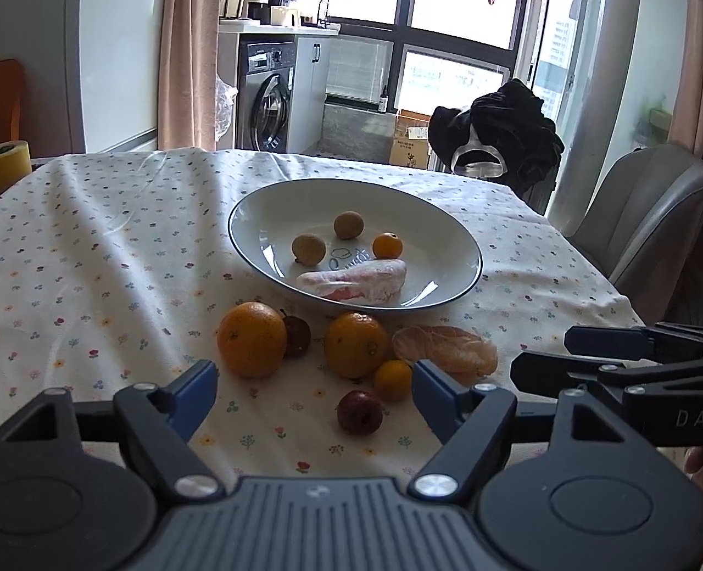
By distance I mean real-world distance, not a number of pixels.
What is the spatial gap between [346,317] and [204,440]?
0.350 feet

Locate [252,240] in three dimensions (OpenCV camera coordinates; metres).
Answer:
(-0.078, -0.035, 0.317)

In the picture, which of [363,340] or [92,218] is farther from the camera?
[92,218]

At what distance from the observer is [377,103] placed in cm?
272.9

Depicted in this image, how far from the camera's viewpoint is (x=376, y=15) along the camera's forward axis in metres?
2.389

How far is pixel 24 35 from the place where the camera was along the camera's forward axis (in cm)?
65.6

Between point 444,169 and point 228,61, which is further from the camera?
point 228,61

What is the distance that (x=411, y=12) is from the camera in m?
2.292

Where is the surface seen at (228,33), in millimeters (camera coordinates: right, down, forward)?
(-470, -999, 1341)

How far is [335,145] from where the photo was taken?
2.875 metres

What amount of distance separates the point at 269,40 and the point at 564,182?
1.409m

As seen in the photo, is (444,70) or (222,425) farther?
(444,70)

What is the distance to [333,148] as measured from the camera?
2.879 metres

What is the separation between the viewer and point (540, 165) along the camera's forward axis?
1139 millimetres

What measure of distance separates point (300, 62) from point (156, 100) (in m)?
1.252

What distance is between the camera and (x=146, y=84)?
986 mm

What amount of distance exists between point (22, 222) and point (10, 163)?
139 mm
